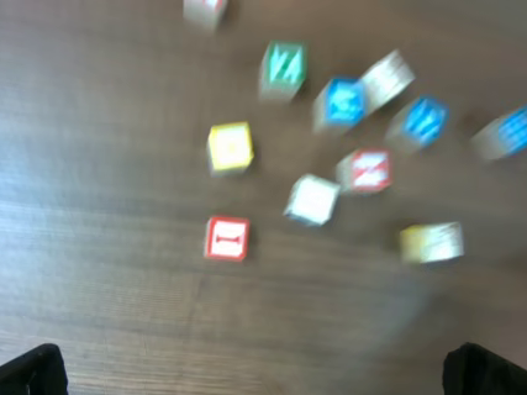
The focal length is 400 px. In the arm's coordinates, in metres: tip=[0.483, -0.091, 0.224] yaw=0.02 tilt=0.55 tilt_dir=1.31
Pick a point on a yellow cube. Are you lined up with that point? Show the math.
Yellow cube: pixel (230, 147)
Where the gripper would land: (213, 284)
Error right in the image: about 0.010 m
Error up in the image: about 0.107 m
Image right, in the arm's axes = (cos(yaw), sin(yaw)) = (cos(0.02), sin(0.02)) = (1.000, 0.020)
Image up, in the arm's axes = (-sin(yaw), cos(yaw)) = (-0.020, 1.000)
Move = error right * image right + error up * image up = 0.010 * (1.000, 0.020) + 0.107 * (-0.020, 1.000) = (0.008, 0.107) m
New position = tip + move = (0.483, -0.091) + (0.008, 0.107) = (0.491, 0.016) m
Length of the move = sqrt(0.008^2 + 0.107^2) = 0.107 m
Lined up (within 0.02 m)? 0.107 >= 0.02, so no
